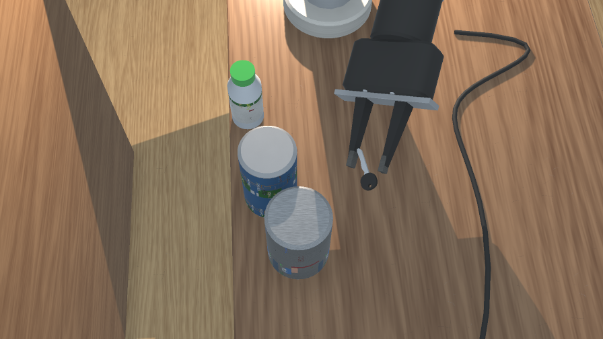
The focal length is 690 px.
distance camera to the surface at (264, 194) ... 0.785 metres.
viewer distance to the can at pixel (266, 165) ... 0.750 metres.
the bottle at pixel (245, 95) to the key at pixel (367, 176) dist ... 0.198 metres.
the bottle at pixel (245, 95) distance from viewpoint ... 0.841 metres.
